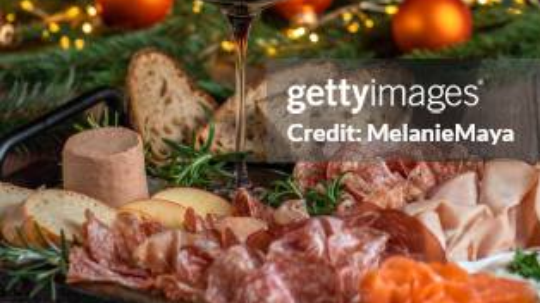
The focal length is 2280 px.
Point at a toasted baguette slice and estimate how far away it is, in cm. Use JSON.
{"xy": [164, 102], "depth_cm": 148.1}
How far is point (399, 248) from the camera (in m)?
1.231
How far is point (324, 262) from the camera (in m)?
1.196
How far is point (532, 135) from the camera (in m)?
1.354
